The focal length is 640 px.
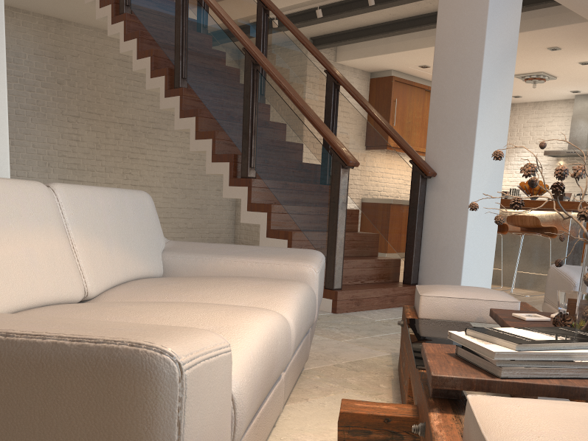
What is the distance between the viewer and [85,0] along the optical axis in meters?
7.27

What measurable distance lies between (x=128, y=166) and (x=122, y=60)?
4.57ft

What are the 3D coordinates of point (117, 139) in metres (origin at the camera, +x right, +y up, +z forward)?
(-2.42, 1.08, 9.32)

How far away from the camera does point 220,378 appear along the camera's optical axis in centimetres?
111

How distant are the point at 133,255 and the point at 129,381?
173 cm

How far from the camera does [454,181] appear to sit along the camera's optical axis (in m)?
4.97

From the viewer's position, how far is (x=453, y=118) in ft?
16.4

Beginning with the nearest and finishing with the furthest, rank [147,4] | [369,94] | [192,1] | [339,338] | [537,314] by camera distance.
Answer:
[537,314], [339,338], [192,1], [147,4], [369,94]

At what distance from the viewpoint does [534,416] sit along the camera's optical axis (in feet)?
3.11

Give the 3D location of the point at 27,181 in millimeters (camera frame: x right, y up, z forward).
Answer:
(-788, 108, 1990)

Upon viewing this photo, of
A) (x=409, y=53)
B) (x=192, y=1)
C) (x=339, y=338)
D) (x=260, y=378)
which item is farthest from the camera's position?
(x=409, y=53)

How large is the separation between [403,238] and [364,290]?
30.6 inches

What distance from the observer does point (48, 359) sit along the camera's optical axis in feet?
2.96

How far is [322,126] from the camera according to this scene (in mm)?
4671

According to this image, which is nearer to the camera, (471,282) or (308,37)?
(471,282)

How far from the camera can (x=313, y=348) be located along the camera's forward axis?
330 cm

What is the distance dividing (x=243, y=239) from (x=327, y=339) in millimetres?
7064

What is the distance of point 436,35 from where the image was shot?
16.9 ft

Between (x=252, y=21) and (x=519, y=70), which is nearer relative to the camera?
(x=252, y=21)

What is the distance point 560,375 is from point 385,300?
348cm

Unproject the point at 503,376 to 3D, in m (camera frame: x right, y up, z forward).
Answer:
(0.45, -0.33, 1.32)

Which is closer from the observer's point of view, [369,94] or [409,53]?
[409,53]

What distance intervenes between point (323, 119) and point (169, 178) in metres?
4.46
